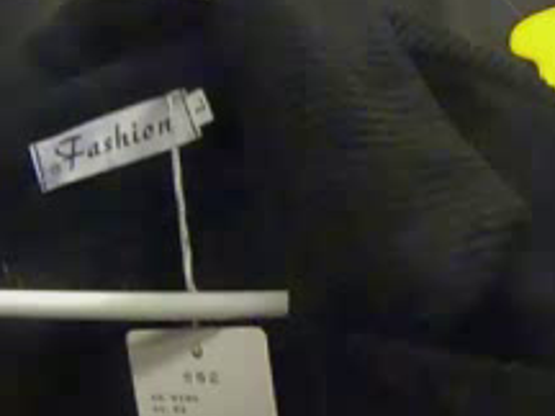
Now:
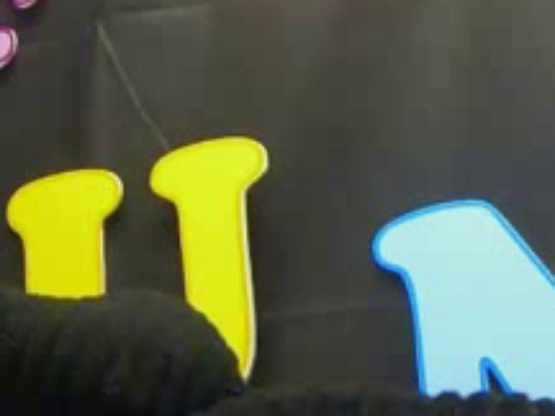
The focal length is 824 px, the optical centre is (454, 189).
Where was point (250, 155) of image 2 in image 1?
out of view
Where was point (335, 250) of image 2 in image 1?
out of view
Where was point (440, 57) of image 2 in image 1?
out of view
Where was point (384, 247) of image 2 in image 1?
out of view
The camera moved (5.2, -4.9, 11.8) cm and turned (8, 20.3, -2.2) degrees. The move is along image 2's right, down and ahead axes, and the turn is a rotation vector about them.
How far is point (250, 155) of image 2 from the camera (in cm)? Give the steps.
Match in image 1: out of view, so can't triangulate
Depth ≈ 79.9 cm
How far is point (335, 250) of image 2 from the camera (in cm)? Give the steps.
Match in image 1: out of view, so can't triangulate
Depth ≈ 75.9 cm
